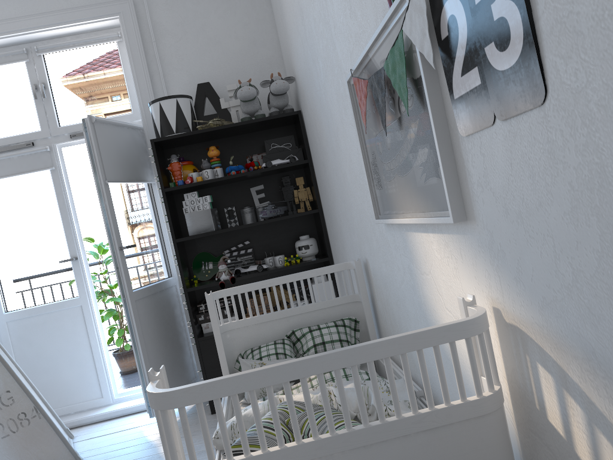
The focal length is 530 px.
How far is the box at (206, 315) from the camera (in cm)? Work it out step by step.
Edges: (196, 317), (234, 313)
Physical size: about 23.9 cm
Size in the image = sqrt((234 - 196)^2 + (317 - 313)^2) = 38 px
Depth = focal length * physical size / size in the image = 530 * 23.9 / 38 = 333.3 cm
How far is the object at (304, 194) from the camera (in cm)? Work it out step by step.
Edges: (298, 177), (306, 211)
Physical size: about 21.9 cm
Size in the image = sqrt((306 - 298)^2 + (211 - 177)^2) = 35 px
Depth = focal length * physical size / size in the image = 530 * 21.9 / 35 = 331.6 cm
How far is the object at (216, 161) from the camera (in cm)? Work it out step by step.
Edges: (212, 145), (218, 177)
Physical size: about 19.9 cm
Size in the image = sqrt((218 - 212)^2 + (177 - 145)^2) = 33 px
Depth = focal length * physical size / size in the image = 530 * 19.9 / 33 = 319.6 cm
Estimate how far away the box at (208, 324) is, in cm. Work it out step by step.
Edges: (200, 325), (235, 315)
Physical size: about 22.6 cm
Size in the image = sqrt((235 - 200)^2 + (325 - 315)^2) = 36 px
Depth = focal length * physical size / size in the image = 530 * 22.6 / 36 = 332.7 cm
